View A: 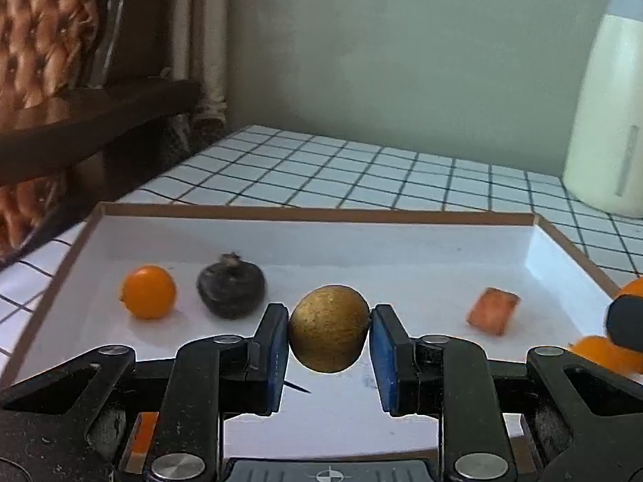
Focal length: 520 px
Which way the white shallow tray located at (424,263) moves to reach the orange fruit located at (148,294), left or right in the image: left.
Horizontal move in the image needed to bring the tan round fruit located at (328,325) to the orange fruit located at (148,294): left.
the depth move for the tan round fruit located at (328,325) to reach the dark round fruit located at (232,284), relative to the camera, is farther
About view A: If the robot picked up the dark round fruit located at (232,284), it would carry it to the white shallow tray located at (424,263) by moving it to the right in the frame.
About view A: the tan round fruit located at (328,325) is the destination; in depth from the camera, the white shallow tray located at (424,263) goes closer
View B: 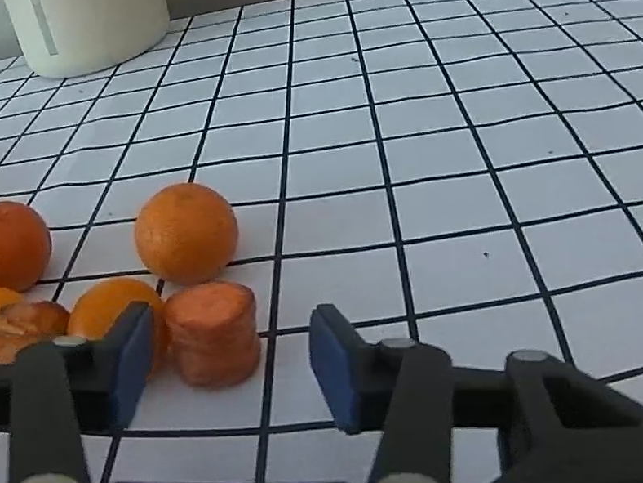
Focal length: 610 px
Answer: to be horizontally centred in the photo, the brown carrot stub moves right.
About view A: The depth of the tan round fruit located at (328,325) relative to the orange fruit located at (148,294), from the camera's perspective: closer.
